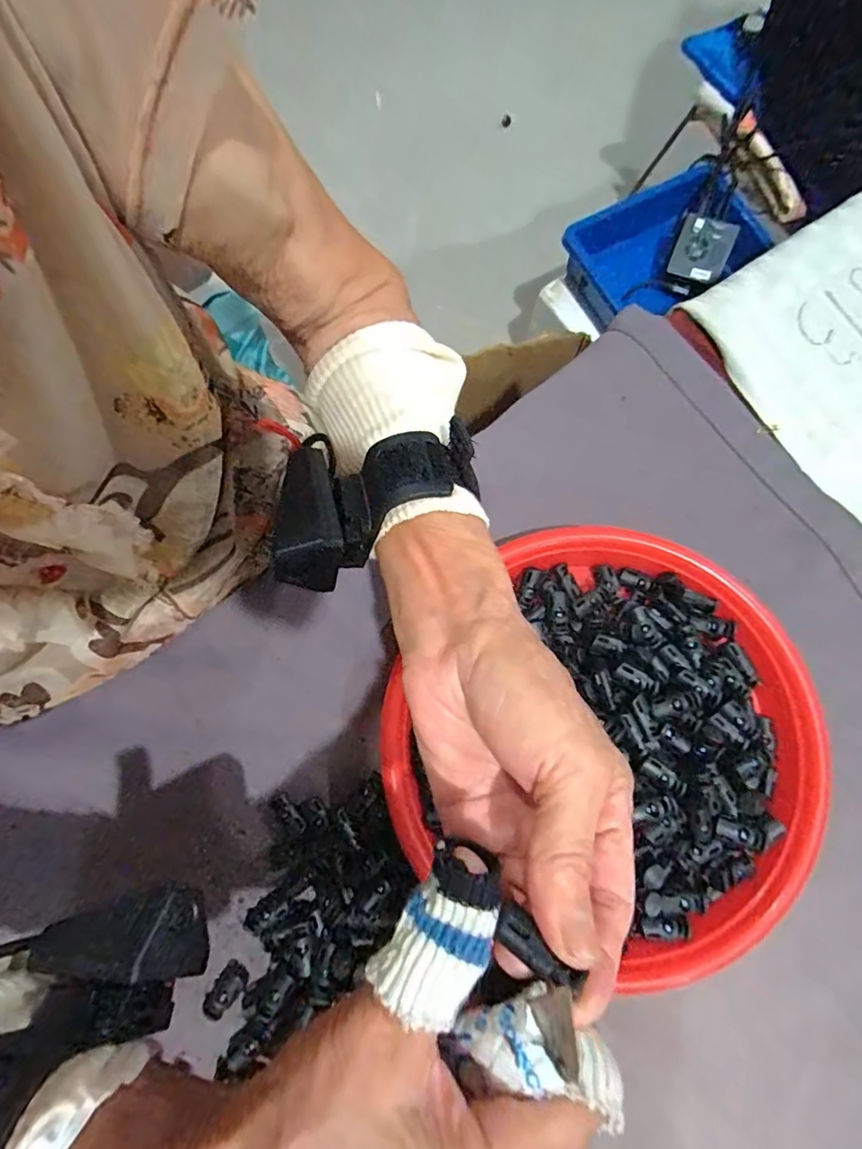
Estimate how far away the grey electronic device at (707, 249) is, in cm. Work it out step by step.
Edge pixels: (714, 218), (689, 282)
True size ≈ 9.4 cm
Size in pixels = √((714 - 689)² + (282 - 218)²) = 69 px
Focal length ≈ 520 px
Distance from the camera = focal length · true size / size in pixels = 520 · 9.4 / 69 = 70.8 cm
